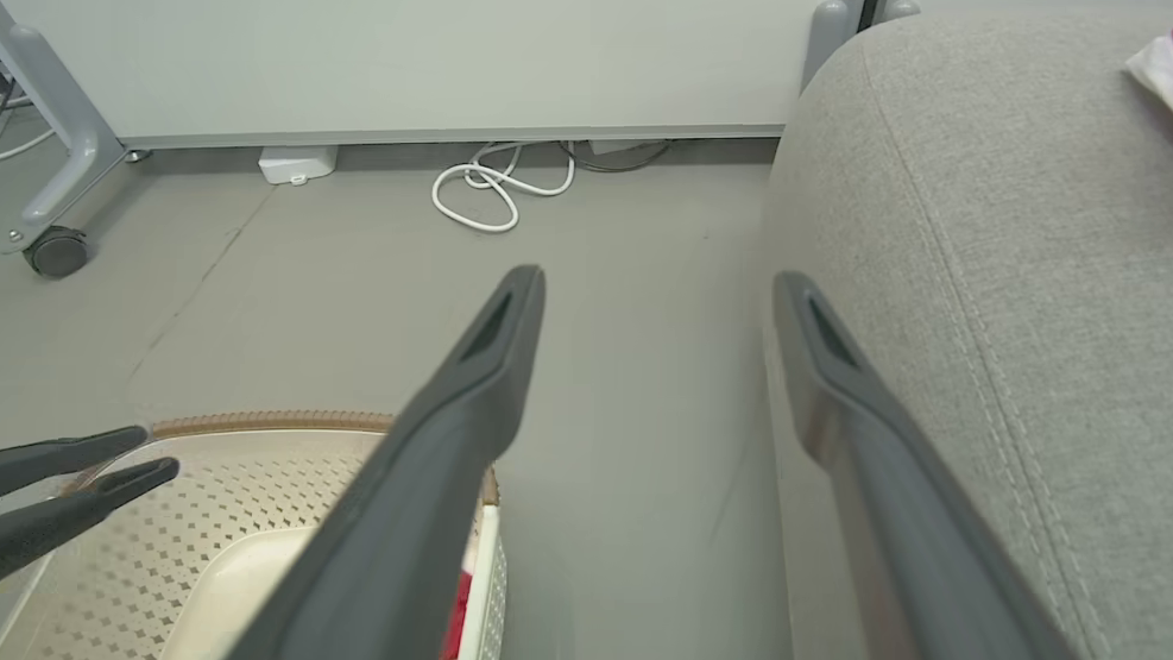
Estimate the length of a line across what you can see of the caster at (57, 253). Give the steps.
Real size ~ 6.9 cm
Endpoints: (36, 271), (84, 232)
Size in the image = sqrt((84 - 36)**2 + (271 - 232)**2) = 62 px
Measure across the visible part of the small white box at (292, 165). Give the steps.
Real size ~ 9.9 cm
Endpoints: (259, 166), (335, 164)
Size in the image = sqrt((335 - 259)**2 + (166 - 164)**2) = 76 px
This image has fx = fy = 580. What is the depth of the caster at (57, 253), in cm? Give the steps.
Depth = focal length * real size / size in the image = 580 * 6.9 / 62 = 64.5 cm
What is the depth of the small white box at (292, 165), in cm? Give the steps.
Depth = focal length * real size / size in the image = 580 * 9.9 / 76 = 75.6 cm
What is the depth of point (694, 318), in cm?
64.0
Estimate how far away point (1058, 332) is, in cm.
19.4
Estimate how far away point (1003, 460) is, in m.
0.179
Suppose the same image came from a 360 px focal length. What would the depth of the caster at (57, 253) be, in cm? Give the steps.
Depth = focal length * real size / size in the image = 360 * 6.9 / 62 = 40.1 cm
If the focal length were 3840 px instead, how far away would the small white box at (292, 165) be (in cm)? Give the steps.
Depth = focal length * real size / size in the image = 3840 * 9.9 / 76 = 500.2 cm
